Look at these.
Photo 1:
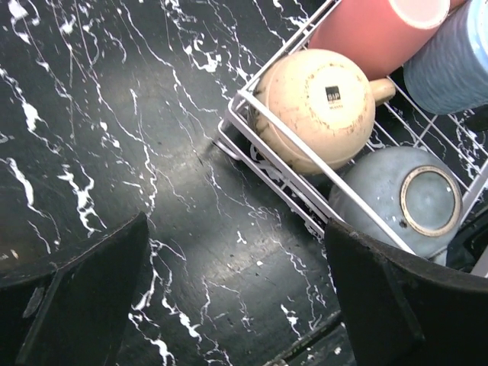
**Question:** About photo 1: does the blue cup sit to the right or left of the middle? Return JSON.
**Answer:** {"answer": "right"}

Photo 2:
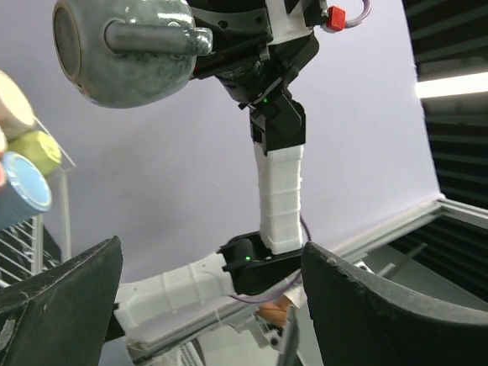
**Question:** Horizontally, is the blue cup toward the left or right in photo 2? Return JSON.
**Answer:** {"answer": "left"}

